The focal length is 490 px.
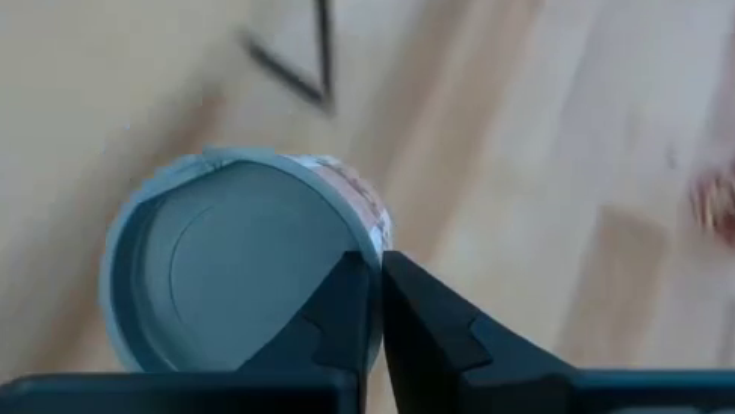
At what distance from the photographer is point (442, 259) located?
323mm

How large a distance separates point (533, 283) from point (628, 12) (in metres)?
0.22

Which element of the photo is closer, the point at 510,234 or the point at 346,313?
the point at 346,313

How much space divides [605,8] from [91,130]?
0.37m

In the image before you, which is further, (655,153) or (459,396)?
(655,153)

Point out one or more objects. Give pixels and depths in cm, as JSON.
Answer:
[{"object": "can", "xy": [236, 271], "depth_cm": 11.6}]

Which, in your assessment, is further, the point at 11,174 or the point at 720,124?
the point at 720,124

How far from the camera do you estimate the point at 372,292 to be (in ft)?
0.30

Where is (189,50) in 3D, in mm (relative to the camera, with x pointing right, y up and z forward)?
(-71, 63, 188)

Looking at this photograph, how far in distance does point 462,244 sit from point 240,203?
233 millimetres

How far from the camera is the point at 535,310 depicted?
318 millimetres

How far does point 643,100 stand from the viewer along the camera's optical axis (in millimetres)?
360

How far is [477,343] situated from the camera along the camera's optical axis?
0.07 m

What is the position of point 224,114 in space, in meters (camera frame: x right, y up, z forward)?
(-0.102, 0.066, 0.339)

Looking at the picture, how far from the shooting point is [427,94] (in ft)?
1.15

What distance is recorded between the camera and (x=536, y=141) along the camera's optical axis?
34.7 centimetres

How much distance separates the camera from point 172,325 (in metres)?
0.12

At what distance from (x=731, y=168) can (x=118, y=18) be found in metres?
0.35
